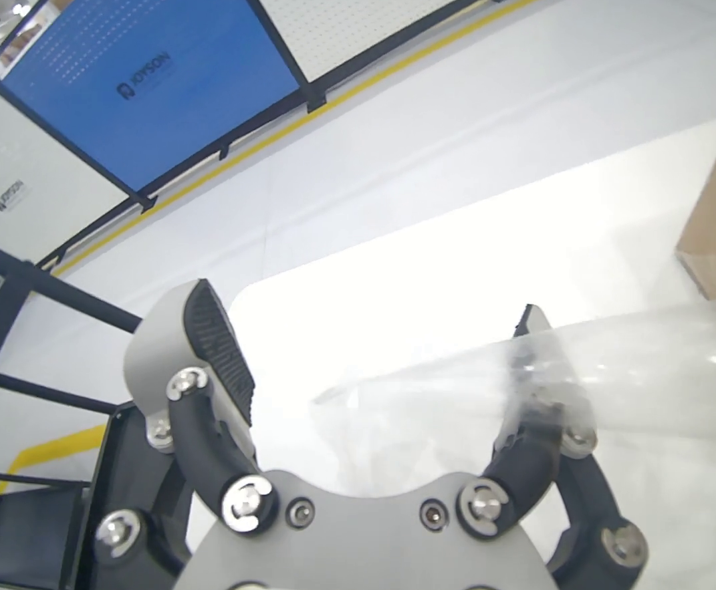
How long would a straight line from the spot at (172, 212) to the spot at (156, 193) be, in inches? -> Around 14.9 inches, point to point.
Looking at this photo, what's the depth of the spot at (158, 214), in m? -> Close to 2.139 meters.
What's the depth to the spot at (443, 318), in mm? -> Close to 237 millimeters.
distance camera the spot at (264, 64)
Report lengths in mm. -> Its depth is about 1746 millimeters.
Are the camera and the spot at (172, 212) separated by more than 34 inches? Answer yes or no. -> Yes.
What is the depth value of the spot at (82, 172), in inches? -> I'd say 79.2 inches.
